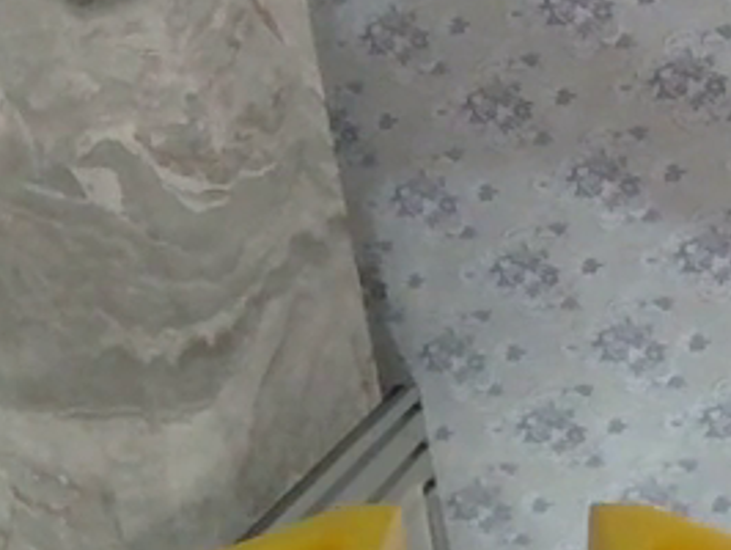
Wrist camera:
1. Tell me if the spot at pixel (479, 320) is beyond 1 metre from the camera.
no
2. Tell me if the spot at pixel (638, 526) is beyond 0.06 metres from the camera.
yes
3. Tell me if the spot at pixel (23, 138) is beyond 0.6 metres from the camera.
no
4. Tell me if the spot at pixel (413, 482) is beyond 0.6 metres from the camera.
yes
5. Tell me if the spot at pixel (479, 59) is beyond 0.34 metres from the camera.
yes
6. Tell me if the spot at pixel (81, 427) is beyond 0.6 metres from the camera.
no
